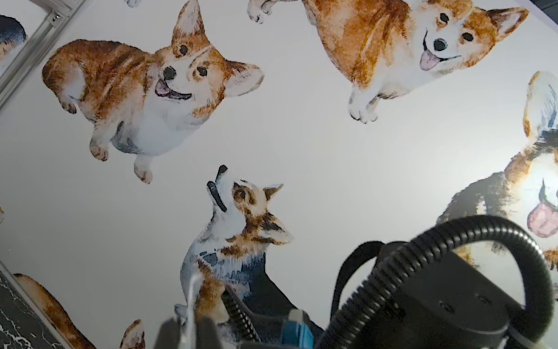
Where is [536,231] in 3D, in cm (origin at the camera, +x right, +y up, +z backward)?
(39.3, -7.7, -73.6)

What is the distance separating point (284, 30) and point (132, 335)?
0.60 m

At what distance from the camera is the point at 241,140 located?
710 millimetres

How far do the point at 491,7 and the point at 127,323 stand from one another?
0.83 metres

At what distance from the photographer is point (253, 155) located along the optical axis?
2.337ft

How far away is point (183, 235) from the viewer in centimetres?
71.2

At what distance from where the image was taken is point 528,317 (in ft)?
0.68

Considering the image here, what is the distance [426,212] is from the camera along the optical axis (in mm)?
729

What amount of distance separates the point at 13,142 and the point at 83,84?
18.4cm

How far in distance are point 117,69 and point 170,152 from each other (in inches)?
7.34

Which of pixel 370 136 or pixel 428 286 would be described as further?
pixel 370 136

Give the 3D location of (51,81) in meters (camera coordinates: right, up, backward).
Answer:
(-0.452, 0.172, -0.676)

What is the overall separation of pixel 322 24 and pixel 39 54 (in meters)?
0.55

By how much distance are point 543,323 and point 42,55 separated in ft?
2.60

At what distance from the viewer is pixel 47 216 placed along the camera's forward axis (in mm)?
692

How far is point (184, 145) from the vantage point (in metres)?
0.70

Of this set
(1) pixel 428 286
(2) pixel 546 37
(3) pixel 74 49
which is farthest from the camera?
(2) pixel 546 37

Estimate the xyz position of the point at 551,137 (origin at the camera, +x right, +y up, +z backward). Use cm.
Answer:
(42.1, 6.4, -73.1)

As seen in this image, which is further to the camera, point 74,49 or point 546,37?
point 546,37

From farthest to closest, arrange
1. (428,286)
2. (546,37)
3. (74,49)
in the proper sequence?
(546,37) > (74,49) > (428,286)

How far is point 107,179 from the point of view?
0.70 m

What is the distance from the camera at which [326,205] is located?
723 millimetres
